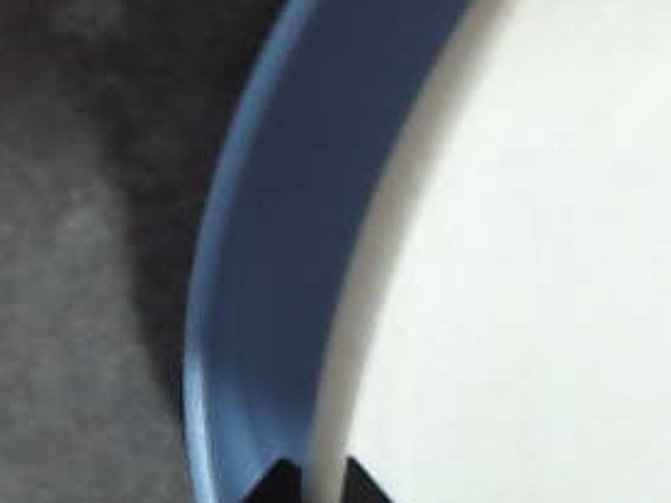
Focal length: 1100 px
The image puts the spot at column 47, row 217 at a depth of 6.3 inches.
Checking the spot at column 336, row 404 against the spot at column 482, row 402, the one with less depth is the spot at column 336, row 404.
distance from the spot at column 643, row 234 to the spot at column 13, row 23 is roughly 3.5 inches
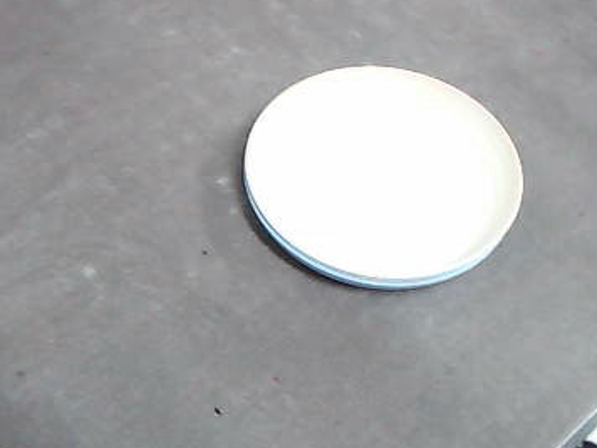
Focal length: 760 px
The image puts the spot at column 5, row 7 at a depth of 26.7 inches.
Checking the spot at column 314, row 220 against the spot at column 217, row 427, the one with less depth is the spot at column 217, row 427.
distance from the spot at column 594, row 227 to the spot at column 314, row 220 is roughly 8.6 inches
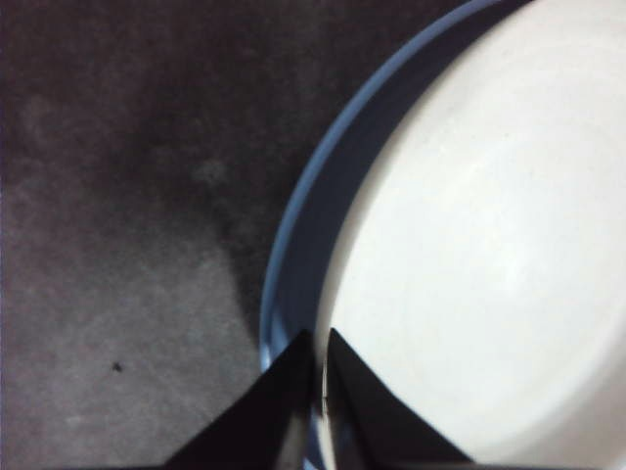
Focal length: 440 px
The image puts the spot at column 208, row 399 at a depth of 6.3 inches.
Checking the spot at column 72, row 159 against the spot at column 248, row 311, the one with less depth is the spot at column 72, row 159.
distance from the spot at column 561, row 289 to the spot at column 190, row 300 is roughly 5.5 inches
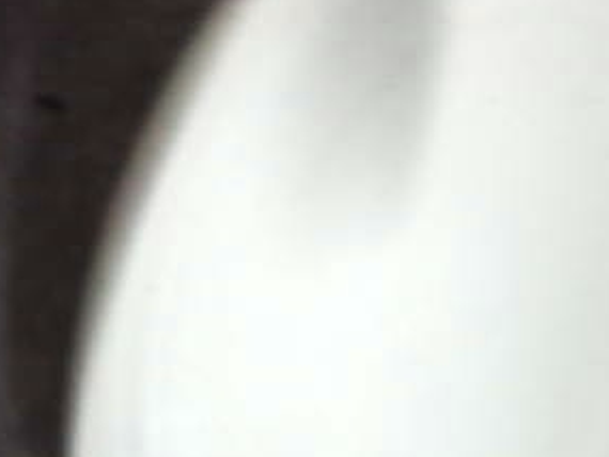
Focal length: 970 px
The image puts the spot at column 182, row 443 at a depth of 6.1 inches.
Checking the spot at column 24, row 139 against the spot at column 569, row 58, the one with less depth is the spot at column 24, row 139.
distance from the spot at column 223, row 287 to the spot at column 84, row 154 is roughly 1.3 inches
